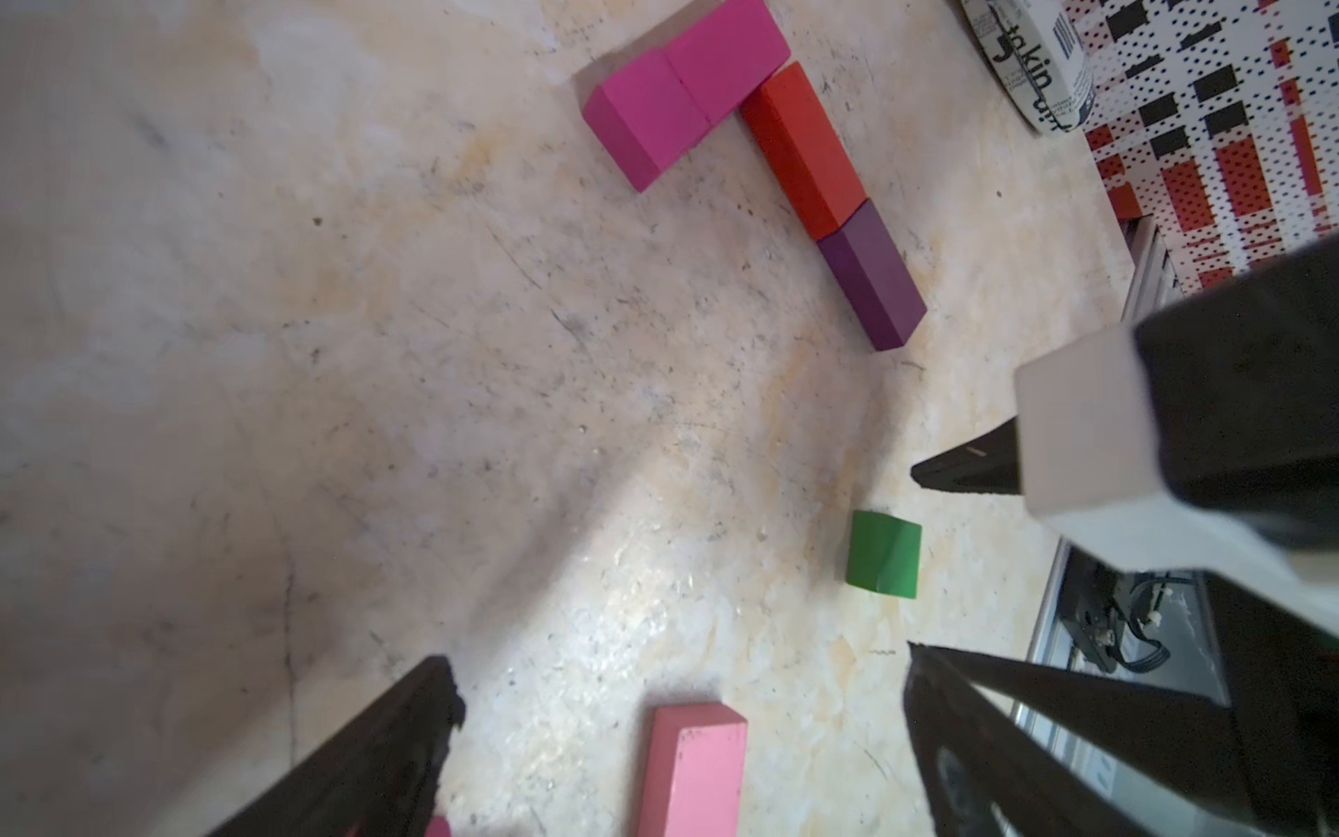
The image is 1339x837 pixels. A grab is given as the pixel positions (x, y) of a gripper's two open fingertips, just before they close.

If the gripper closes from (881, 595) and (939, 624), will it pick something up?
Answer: No

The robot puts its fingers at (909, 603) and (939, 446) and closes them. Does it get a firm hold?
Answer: No

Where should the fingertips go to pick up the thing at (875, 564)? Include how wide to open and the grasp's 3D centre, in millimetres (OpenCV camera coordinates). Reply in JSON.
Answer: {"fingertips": [[863, 647], [892, 468]], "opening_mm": 75, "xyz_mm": [91, 58, 209]}

